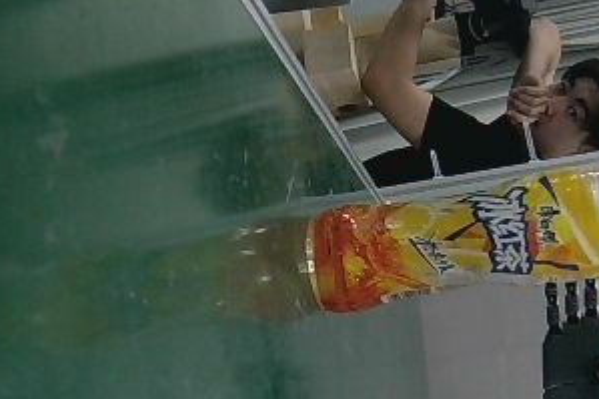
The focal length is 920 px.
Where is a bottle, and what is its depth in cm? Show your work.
Location: (551, 225)
Edges: (492, 188), (505, 280)
Apparent span = sqrt((505 - 492)^2 + (280 - 188)^2) = 93 px
Real span ≈ 5.7 cm
Distance from the camera = focal length * real span / apparent span = 920 * 5.7 / 93 = 56.4 cm
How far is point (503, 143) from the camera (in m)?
1.778
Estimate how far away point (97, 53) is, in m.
0.268
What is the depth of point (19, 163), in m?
0.211
